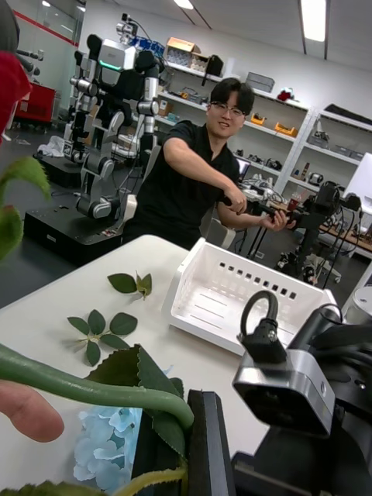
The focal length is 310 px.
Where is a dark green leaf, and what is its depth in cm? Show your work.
Position in the image: (120, 324)
Opposite edges: (112, 319), (133, 330)
Size in pixels = √((133 - 112)² + (330 - 319)²) = 24 px
Physical size ≈ 4.6 cm
Distance = focal length · physical size / size in pixels = 310 · 4.6 / 24 = 59.4 cm
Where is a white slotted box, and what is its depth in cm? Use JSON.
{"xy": [211, 293], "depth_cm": 78.6}
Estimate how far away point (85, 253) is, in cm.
204.3
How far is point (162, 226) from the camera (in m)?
1.420
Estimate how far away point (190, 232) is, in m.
1.471
